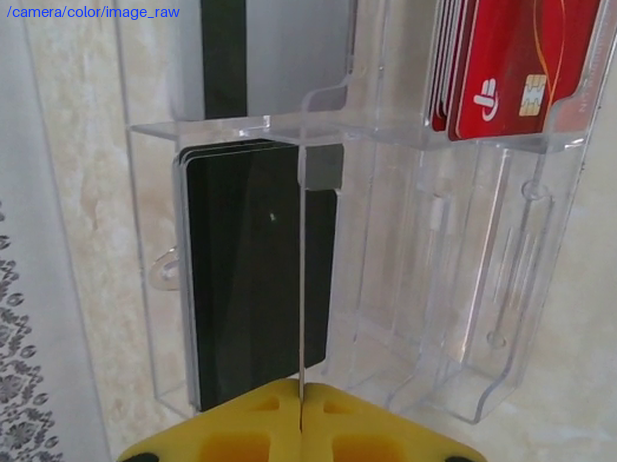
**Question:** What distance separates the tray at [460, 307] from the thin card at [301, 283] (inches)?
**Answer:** 3.1 inches

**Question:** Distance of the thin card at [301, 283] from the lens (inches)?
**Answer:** 5.7 inches

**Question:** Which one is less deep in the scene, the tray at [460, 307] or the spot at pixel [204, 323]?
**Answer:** the spot at pixel [204, 323]

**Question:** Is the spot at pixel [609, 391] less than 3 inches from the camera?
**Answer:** no

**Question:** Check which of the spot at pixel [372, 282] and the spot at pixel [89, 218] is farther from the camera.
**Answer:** the spot at pixel [89, 218]

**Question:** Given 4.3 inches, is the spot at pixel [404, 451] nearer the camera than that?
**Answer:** yes

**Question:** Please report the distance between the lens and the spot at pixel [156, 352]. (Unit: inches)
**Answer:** 14.6 inches

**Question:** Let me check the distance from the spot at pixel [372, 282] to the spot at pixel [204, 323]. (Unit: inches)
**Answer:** 3.8 inches

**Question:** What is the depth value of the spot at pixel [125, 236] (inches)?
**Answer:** 13.8 inches

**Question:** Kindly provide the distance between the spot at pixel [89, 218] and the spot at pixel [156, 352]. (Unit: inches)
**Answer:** 4.9 inches

